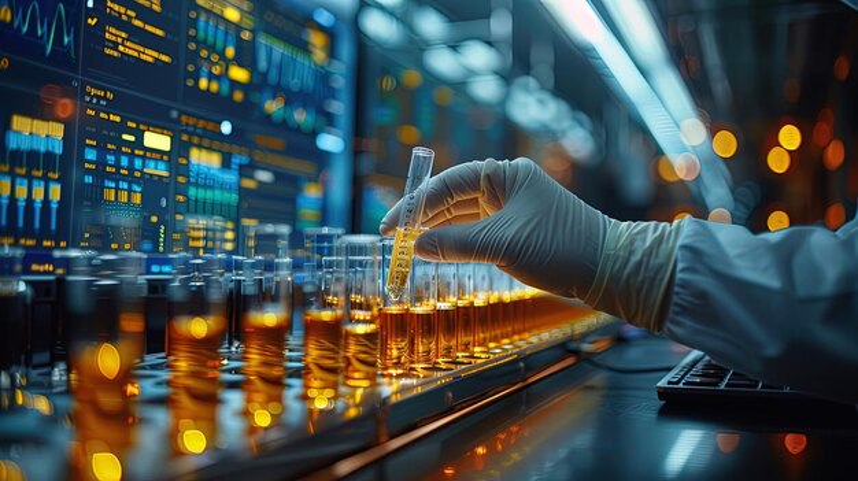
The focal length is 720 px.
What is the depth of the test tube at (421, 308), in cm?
47.8
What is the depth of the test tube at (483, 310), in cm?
58.8
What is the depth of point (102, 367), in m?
0.35
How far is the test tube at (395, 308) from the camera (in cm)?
45.9
